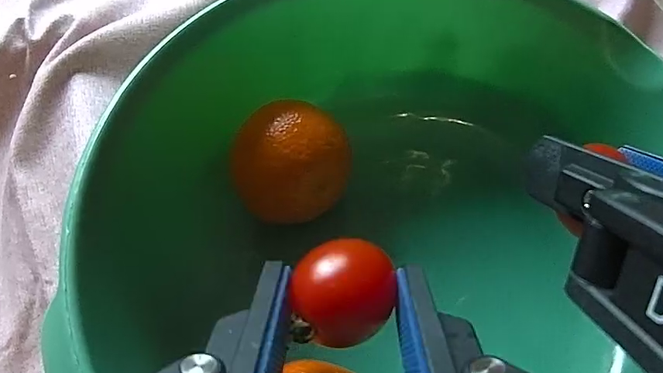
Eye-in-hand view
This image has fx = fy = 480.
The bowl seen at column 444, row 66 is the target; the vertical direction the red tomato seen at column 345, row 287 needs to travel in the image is up.
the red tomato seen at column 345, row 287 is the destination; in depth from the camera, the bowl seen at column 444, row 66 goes closer
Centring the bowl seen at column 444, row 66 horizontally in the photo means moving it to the left.
